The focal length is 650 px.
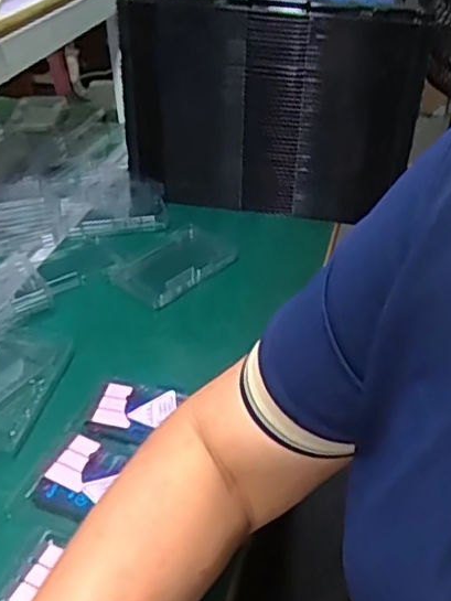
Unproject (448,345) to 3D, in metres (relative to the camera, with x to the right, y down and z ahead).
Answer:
(0.089, 0.018, 0.259)

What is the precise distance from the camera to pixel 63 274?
69.5 cm

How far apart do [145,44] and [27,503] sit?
487mm

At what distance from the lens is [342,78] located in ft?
2.302

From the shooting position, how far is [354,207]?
0.771 metres

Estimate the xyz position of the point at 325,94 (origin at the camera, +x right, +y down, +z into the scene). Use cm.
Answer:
(11.0, -22.6, 71.3)

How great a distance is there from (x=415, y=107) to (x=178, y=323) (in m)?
0.343

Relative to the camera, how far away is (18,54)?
0.672 meters

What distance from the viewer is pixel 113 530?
1.110 ft

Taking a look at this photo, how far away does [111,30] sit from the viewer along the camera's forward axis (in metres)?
0.884

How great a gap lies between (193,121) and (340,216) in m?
0.209

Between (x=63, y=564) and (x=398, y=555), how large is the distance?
16.9 centimetres

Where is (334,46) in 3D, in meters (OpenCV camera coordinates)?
(0.115, -0.266, 0.684)

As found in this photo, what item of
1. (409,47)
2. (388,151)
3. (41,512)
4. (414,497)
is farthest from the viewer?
(388,151)

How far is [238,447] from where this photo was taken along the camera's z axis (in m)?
0.364

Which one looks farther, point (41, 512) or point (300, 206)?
point (300, 206)

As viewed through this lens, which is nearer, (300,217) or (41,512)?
(41,512)

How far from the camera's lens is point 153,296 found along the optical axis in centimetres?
66.4

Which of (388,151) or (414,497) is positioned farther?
(388,151)

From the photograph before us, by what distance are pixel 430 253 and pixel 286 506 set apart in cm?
20.1

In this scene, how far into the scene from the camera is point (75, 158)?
2.866ft

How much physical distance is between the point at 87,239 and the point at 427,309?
1.801 ft

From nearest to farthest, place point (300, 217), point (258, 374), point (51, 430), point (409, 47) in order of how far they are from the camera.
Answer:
point (258, 374), point (51, 430), point (409, 47), point (300, 217)
